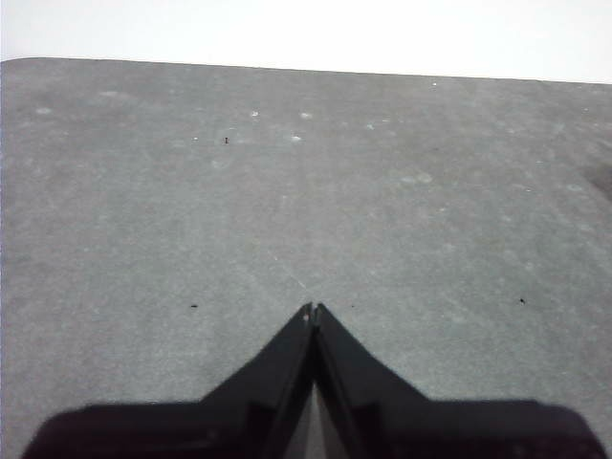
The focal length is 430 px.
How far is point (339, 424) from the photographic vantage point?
0.280 ft

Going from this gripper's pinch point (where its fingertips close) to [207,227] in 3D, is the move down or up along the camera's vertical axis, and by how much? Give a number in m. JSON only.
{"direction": "up", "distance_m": 0.029}

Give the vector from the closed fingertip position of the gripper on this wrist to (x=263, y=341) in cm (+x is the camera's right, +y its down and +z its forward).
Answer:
(-3.0, 3.9, 12.5)

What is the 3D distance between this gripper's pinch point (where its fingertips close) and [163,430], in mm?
82

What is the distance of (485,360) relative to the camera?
0.848ft

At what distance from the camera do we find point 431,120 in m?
0.574

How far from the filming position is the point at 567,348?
0.888ft

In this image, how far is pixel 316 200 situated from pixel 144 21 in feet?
1.566

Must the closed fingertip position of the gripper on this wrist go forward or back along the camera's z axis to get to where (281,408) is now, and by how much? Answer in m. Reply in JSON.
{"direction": "back", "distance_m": 0.053}

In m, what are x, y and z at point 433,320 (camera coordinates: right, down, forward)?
(0.078, 0.059, 0.281)

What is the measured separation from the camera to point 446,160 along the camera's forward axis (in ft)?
1.567

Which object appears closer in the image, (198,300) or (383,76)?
(198,300)

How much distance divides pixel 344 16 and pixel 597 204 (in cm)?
46.4

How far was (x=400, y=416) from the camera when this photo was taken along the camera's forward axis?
5.5 centimetres

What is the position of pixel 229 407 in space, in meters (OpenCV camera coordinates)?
(-0.011, 0.023, 0.057)

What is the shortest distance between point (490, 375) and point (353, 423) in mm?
207

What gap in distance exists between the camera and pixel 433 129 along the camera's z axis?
0.549m

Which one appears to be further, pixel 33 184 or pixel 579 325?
pixel 33 184

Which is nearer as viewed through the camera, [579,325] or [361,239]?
[579,325]

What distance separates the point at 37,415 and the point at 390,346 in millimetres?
188

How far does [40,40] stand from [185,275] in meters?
0.592

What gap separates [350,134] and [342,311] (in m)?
0.292

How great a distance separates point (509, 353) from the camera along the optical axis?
26.4cm

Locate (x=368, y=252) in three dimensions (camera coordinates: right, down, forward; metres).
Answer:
(0.043, 0.017, 0.334)

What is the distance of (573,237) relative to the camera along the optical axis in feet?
1.218

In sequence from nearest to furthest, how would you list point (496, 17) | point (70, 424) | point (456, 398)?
point (70, 424) → point (456, 398) → point (496, 17)

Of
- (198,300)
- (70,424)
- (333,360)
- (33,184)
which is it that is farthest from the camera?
(33,184)
